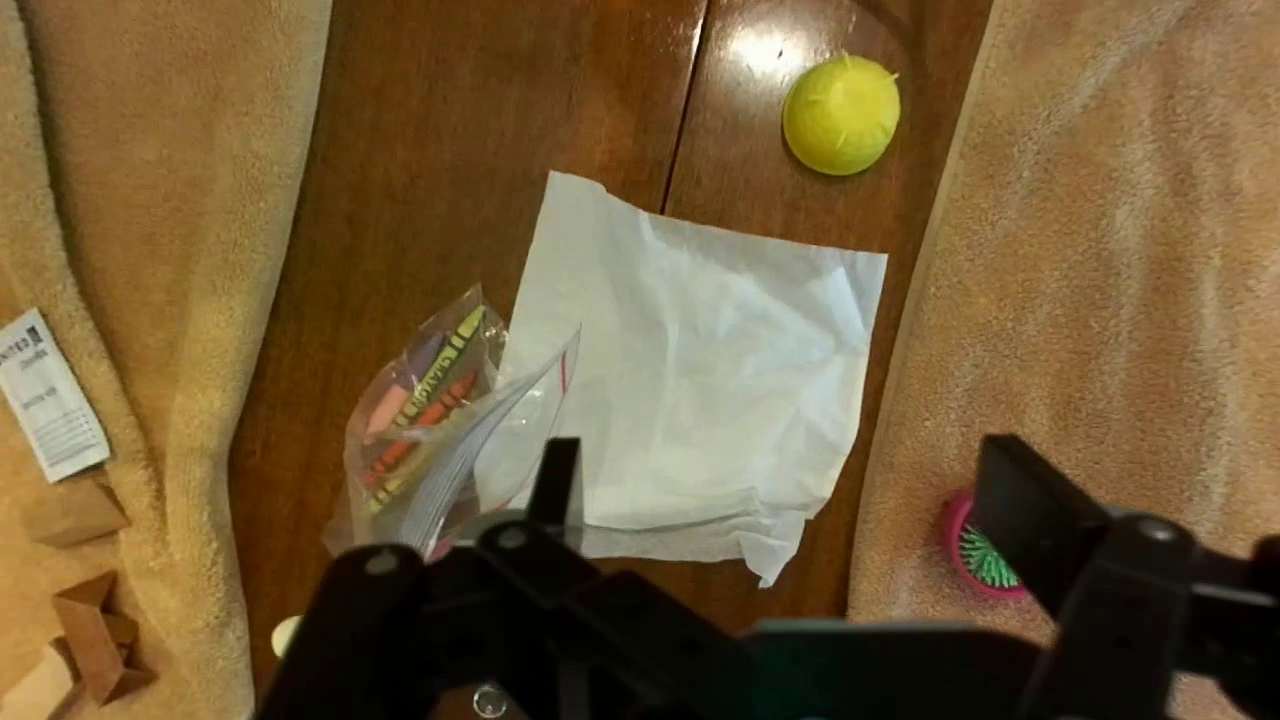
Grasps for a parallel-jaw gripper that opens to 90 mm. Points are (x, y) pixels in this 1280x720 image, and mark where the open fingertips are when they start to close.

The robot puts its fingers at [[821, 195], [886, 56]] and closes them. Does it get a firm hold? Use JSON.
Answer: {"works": true}

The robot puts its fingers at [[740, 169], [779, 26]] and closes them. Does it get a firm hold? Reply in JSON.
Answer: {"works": false, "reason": "misses"}

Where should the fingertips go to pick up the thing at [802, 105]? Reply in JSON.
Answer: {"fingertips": [[758, 150], [919, 81]]}

